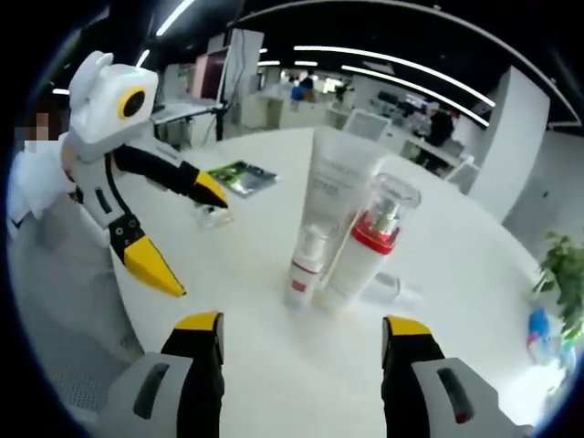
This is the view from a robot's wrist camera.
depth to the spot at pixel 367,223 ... 5.8 inches
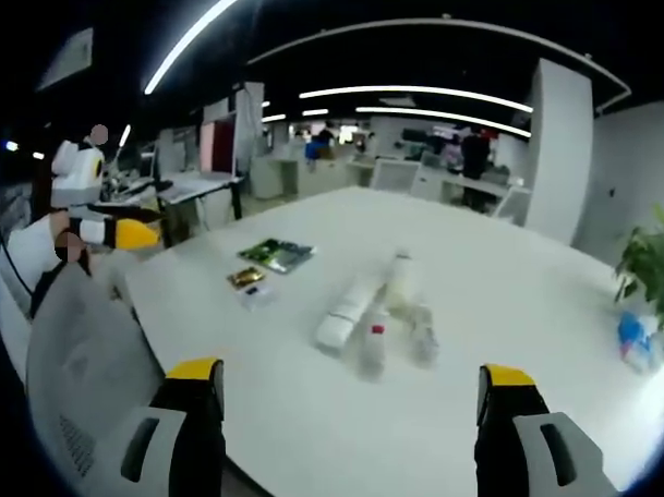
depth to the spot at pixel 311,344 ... 11.5 inches
